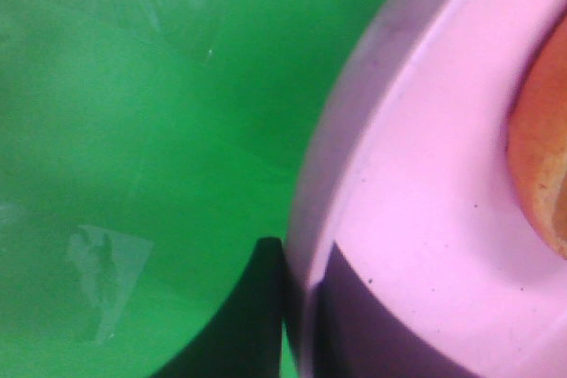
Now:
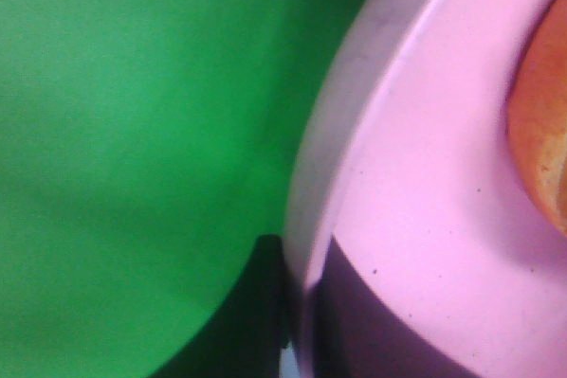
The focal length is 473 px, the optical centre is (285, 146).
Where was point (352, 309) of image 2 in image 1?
on the gripper
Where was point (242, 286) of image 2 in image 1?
on the gripper
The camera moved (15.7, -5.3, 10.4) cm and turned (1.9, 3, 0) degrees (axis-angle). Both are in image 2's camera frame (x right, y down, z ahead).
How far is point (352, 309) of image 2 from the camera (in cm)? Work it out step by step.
Match in image 1: it moves with the camera, so can't triangulate
Estimated depth ≈ 8.3 cm
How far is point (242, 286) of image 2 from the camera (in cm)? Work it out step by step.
Match in image 1: it moves with the camera, so can't triangulate
Estimated depth ≈ 8.8 cm
